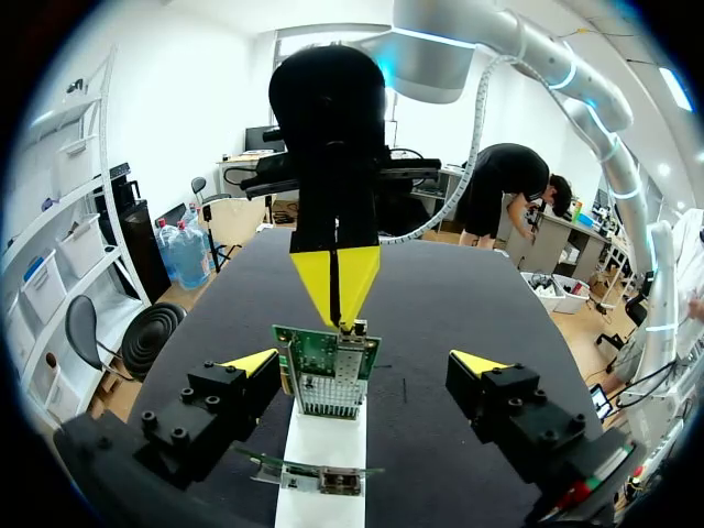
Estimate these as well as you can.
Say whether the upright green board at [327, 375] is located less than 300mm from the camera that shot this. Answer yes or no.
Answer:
Yes
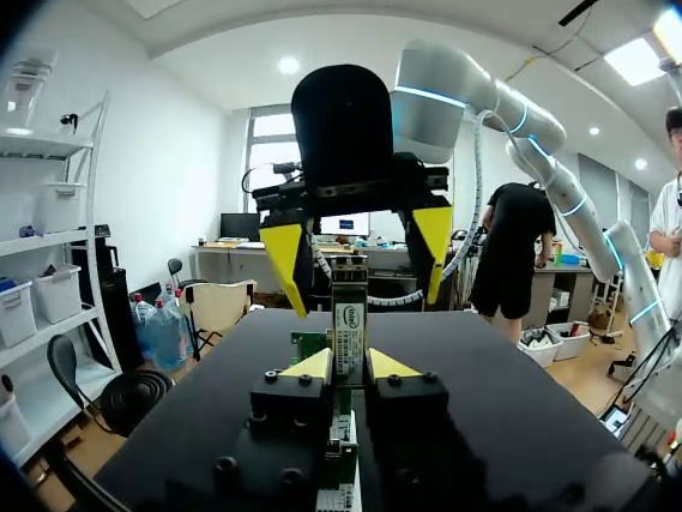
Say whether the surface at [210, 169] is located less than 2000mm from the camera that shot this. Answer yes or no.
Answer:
No
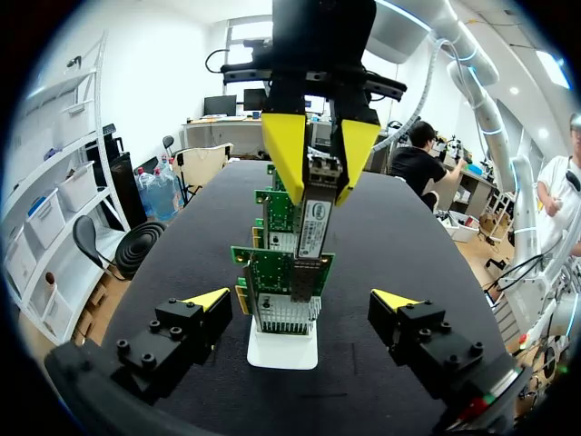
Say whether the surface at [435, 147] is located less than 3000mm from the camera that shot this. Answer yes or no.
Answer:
Yes
